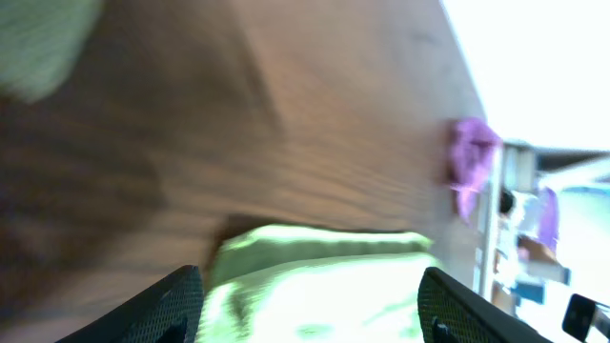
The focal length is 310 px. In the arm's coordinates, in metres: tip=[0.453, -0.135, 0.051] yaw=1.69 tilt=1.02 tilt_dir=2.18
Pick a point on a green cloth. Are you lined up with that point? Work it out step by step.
Green cloth: pixel (312, 285)
Spot straight below the gripper: (185, 247)
Error right in the image ~ 0.081 m
Error up in the image ~ -0.040 m
Image right, in the arm's axes = (cos(yaw), sin(yaw)) = (cos(1.69), sin(1.69)) = (-0.119, 0.993)
Image up, in the arm's axes = (-sin(yaw), cos(yaw)) = (-0.993, -0.119)
Move = error right * image right + error up * image up = 0.081 * (-0.119, 0.993) + (-0.040) * (-0.993, -0.119) = (0.030, 0.085) m
New position = tip + move = (0.453, -0.135) + (0.030, 0.085) = (0.483, -0.050) m
Distance to move = sqrt(0.030**2 + 0.085**2) = 0.090 m
Lined up (within 0.02 m)? 0.090 >= 0.02, so no
